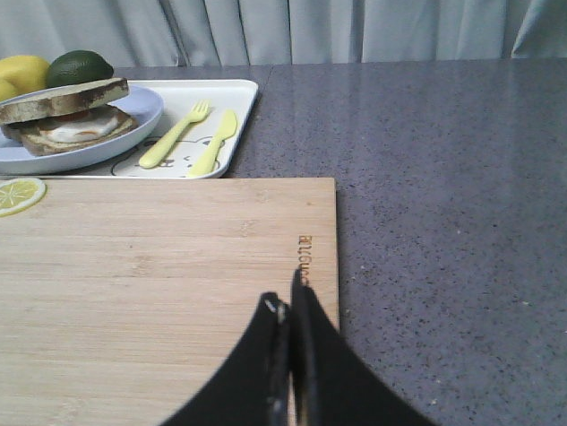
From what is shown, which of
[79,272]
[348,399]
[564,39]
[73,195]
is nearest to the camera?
[348,399]

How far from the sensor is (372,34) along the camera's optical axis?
68.2cm

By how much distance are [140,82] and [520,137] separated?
0.511 metres

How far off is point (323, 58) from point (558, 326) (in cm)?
55.1

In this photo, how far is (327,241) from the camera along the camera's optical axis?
1.099ft

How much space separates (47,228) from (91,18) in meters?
0.497

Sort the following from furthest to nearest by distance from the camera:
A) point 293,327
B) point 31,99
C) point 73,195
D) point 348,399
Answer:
point 31,99
point 73,195
point 293,327
point 348,399

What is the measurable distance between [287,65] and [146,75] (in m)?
0.231

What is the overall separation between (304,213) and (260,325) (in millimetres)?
273

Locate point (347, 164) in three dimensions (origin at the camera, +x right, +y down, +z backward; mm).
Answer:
(66, -50, -456)

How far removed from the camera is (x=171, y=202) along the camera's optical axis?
388 millimetres

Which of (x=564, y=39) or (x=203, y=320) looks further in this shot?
(x=564, y=39)

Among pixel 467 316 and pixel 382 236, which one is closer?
pixel 467 316

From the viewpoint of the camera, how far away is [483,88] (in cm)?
59.5

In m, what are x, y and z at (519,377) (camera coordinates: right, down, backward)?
(0.135, 0.094, -0.258)

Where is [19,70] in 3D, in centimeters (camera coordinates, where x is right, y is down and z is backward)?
(-35.8, -19.3, -59.5)

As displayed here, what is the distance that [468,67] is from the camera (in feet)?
2.168

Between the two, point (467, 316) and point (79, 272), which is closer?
point (467, 316)

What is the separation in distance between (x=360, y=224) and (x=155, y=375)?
0.202 m

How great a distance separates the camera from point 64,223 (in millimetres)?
372

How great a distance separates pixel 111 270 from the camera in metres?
0.323

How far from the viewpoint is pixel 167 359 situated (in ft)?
0.854

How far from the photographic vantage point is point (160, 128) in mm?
544
